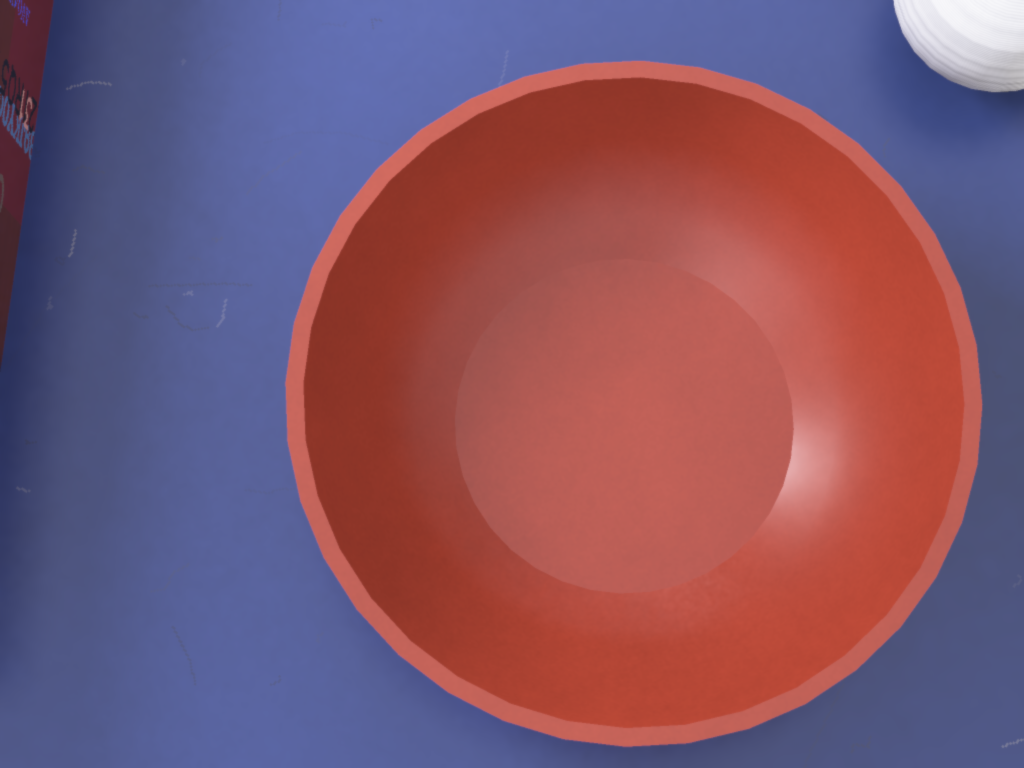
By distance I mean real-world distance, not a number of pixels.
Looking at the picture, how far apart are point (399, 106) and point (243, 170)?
3.2 centimetres

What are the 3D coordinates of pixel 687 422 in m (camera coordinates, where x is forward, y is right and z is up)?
(0.395, 0.032, -0.007)

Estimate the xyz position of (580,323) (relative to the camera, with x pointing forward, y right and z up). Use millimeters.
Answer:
(398, 13, 11)

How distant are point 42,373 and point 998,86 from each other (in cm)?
18.4

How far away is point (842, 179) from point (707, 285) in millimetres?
36

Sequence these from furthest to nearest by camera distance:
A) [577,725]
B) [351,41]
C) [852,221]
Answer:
1. [351,41]
2. [852,221]
3. [577,725]

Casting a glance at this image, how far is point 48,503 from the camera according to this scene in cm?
39.6

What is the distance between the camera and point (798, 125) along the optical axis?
0.373 m

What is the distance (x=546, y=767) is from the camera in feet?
1.271

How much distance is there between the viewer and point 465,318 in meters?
0.396

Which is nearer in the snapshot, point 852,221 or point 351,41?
point 852,221

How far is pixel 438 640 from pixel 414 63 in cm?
11.5

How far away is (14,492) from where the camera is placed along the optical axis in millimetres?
396

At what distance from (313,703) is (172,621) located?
0.030 m

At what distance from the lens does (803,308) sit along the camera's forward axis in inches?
15.48

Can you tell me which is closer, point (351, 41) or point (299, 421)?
point (299, 421)

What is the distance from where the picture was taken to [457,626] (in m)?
0.372

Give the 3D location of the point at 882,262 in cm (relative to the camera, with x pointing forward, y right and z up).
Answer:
(37.9, 6.5, 2.1)

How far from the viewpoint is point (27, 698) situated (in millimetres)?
390

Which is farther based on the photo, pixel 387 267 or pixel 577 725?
pixel 387 267

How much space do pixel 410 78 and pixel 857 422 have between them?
10.7 cm

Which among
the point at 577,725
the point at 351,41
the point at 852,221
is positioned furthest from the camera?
the point at 351,41

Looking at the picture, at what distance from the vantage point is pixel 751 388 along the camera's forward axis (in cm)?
39.6
